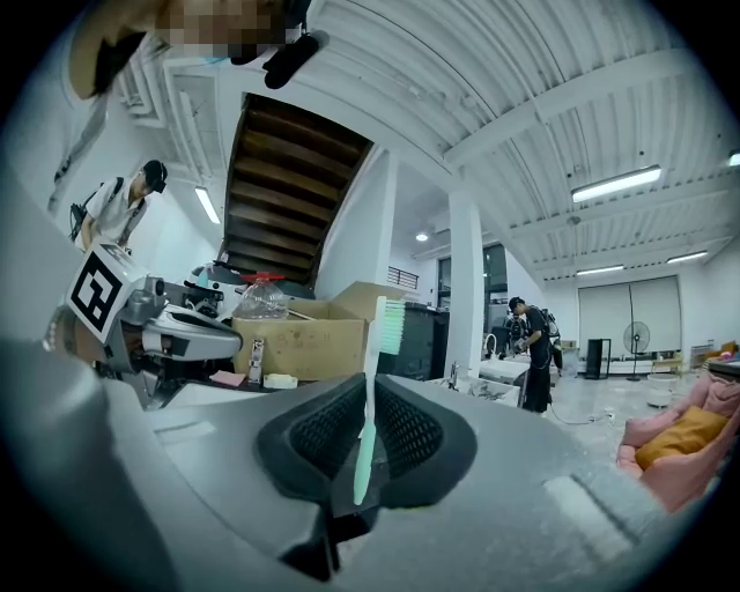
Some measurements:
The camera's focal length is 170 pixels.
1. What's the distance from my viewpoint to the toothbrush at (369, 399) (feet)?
about 0.3 feet
